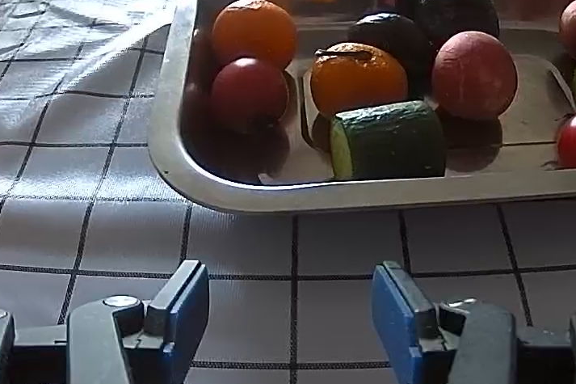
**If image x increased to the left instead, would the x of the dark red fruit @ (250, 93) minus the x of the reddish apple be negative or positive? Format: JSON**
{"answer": "positive"}

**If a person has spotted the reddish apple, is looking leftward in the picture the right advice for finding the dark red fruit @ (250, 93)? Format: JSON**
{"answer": "yes"}

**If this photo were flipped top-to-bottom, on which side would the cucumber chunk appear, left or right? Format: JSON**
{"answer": "right"}

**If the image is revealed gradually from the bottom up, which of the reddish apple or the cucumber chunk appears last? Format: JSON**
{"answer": "the reddish apple"}

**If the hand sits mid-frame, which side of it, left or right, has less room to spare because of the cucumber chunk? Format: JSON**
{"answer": "right"}

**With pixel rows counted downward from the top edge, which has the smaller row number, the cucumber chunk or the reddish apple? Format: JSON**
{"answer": "the reddish apple"}

